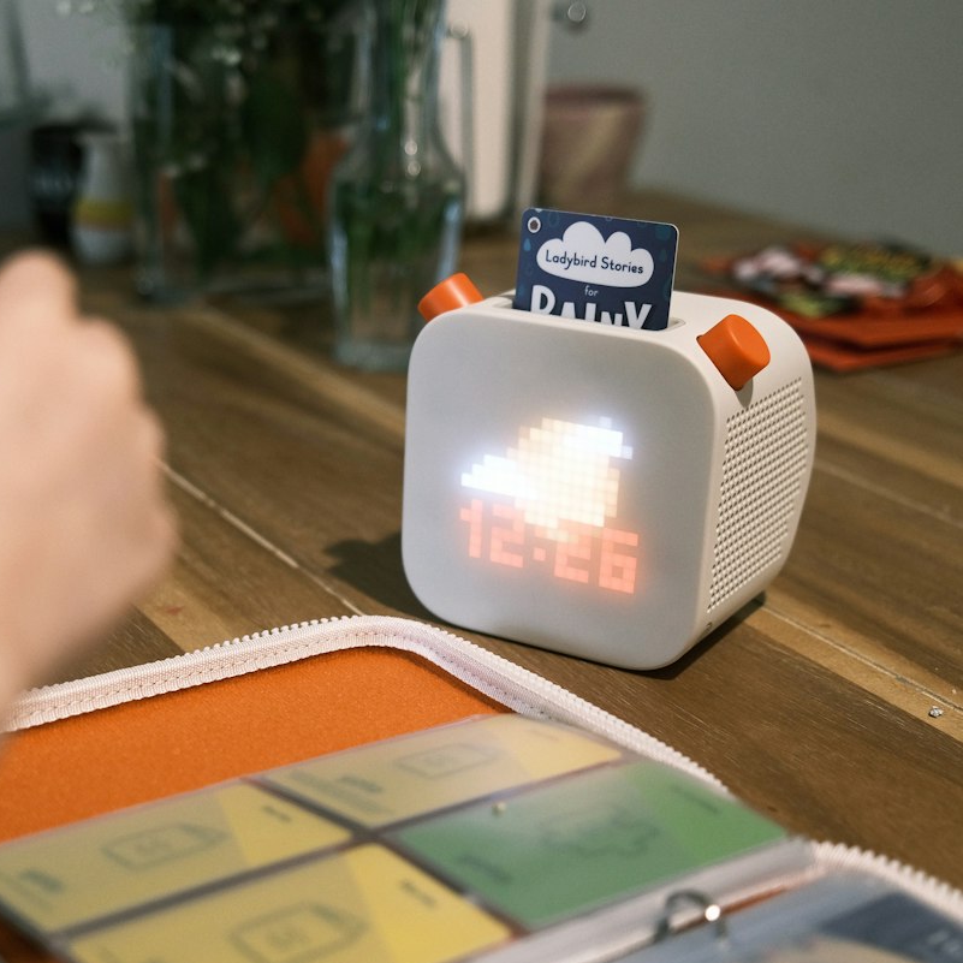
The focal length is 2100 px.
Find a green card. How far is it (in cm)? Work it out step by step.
Position in the image: (588, 840)
Edges: (393, 840), (779, 826)
Apparent span = √((779 − 393)² + (840 − 826)²) = 386 px
Actual span ≈ 9.1 cm
Distance = focal length × actual span / apparent span = 2100 × 9.1 / 386 = 49.5 cm
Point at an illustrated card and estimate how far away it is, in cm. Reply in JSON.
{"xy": [281, 946], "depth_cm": 46.2}
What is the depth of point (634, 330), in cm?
57.5
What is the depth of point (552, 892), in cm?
47.8
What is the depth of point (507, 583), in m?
0.602
